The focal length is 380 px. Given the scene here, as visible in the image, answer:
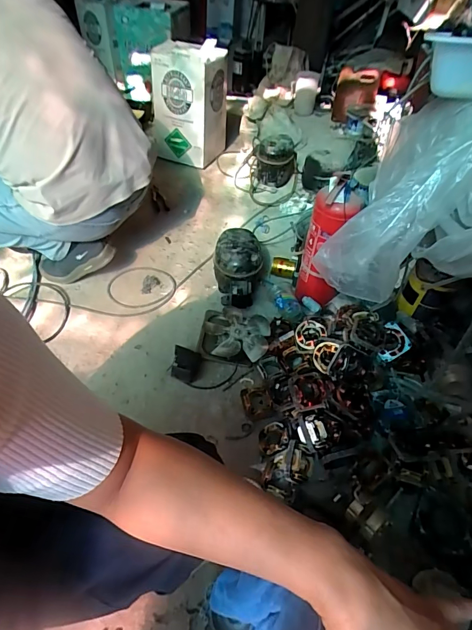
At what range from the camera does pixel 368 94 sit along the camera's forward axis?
6.549 ft

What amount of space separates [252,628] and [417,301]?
2.946ft

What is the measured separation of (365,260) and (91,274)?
0.887 meters

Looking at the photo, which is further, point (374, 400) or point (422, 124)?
point (374, 400)

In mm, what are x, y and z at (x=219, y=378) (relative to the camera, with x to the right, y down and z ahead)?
(-43, 169, 1029)

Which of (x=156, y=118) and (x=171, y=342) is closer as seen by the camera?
(x=171, y=342)

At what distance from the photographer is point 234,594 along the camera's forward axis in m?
0.589

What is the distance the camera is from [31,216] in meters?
0.983

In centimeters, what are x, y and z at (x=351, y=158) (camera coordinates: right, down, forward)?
(54.9, -74.1, 181.7)

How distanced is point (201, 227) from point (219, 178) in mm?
377

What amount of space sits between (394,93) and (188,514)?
234.7 centimetres

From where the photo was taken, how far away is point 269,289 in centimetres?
120.0

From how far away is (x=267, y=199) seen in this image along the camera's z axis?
165.3 centimetres

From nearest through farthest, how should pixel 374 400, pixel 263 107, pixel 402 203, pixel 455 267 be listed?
1. pixel 455 267
2. pixel 402 203
3. pixel 374 400
4. pixel 263 107

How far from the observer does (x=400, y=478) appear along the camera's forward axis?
835mm

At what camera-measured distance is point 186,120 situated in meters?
1.521

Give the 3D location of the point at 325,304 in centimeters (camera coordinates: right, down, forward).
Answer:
(27.8, -3.4, 118.9)

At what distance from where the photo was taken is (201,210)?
150.2 centimetres

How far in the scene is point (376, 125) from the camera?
1859 millimetres

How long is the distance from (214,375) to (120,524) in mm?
699

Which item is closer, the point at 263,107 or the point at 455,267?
the point at 455,267

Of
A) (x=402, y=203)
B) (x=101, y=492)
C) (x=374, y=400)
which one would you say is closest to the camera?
(x=101, y=492)

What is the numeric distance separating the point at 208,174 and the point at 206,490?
1.632 metres
